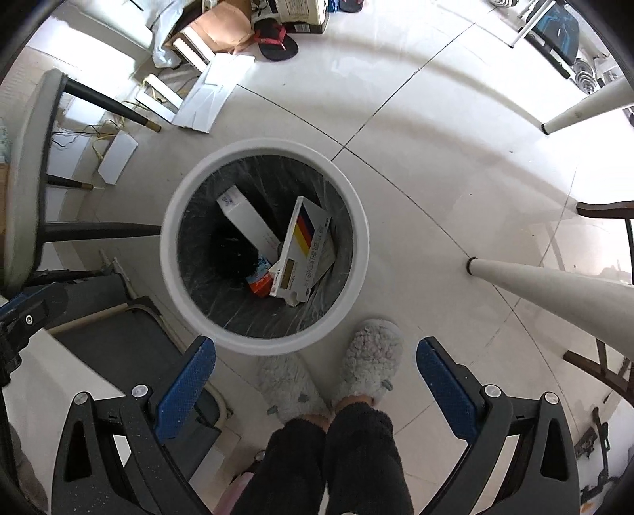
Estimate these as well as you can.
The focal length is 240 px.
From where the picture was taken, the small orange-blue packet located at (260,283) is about 14.8 inches away.
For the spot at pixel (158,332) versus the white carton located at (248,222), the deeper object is the spot at pixel (158,332).
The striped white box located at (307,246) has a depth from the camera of 13.1 inches.
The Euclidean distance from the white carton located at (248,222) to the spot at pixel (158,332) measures 17.6 inches.
